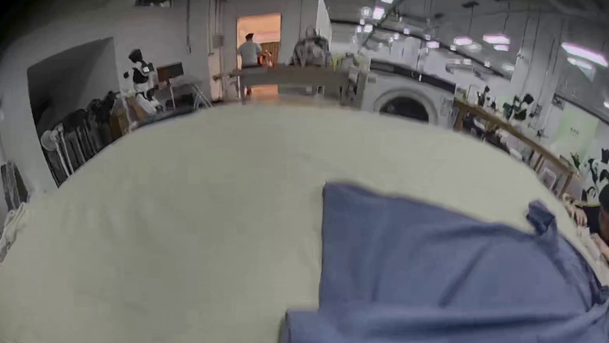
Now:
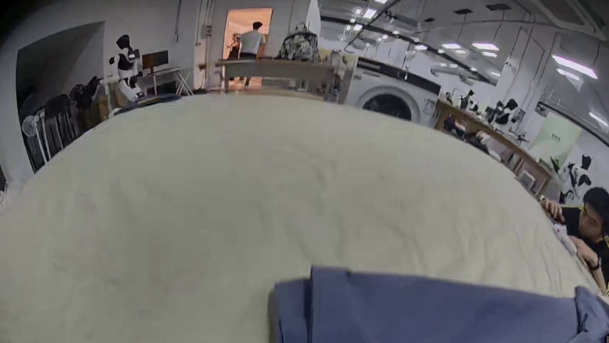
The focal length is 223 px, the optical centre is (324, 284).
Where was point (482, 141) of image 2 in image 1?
[502, 139]
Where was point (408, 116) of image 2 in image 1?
[425, 118]
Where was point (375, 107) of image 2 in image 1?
[392, 110]
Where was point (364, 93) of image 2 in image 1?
[380, 97]
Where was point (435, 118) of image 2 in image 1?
[453, 117]
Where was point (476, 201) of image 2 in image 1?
[496, 207]
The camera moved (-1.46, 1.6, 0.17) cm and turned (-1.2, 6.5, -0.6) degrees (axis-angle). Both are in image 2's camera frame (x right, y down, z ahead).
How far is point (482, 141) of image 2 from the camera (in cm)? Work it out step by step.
In image 1: (502, 139)
Lens distortion: too large to triangulate
Estimated depth ≈ 290.5 cm
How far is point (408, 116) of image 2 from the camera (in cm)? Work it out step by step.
In image 1: (425, 118)
Lens distortion: too large to triangulate
Estimated depth ≈ 117.5 cm
